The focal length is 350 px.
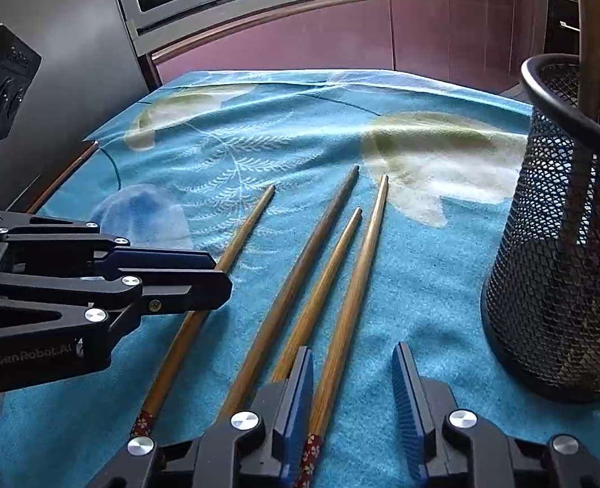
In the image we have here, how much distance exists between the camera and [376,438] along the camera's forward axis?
10.3 centimetres

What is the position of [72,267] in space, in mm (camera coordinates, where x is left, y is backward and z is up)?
(108, -138, -8)

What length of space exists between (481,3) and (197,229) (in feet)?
5.289

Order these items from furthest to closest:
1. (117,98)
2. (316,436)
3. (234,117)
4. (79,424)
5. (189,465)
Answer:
1. (117,98)
2. (234,117)
3. (79,424)
4. (316,436)
5. (189,465)

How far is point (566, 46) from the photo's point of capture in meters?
1.355

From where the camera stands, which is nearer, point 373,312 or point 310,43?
point 373,312

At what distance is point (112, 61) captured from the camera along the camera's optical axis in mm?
476

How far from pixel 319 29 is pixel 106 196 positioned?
0.761 metres

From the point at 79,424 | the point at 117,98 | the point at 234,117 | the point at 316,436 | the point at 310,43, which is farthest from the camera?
the point at 310,43

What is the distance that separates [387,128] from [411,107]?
0.041 m

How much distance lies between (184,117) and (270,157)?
6.16 inches

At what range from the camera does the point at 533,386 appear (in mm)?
97

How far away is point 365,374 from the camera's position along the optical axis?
0.121 meters

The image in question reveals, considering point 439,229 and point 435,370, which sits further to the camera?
point 439,229

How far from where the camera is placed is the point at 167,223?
0.699ft

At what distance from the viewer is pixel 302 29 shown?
0.757m

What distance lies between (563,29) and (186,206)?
2.287 meters

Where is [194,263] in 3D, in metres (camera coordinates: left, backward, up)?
(0.051, -0.163, -0.009)

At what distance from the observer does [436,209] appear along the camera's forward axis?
0.172m

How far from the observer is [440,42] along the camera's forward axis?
42.98 inches

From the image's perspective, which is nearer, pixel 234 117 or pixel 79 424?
pixel 79 424

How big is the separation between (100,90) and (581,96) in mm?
639

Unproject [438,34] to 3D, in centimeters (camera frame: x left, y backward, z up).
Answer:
(-48.3, -105.7, 80.6)
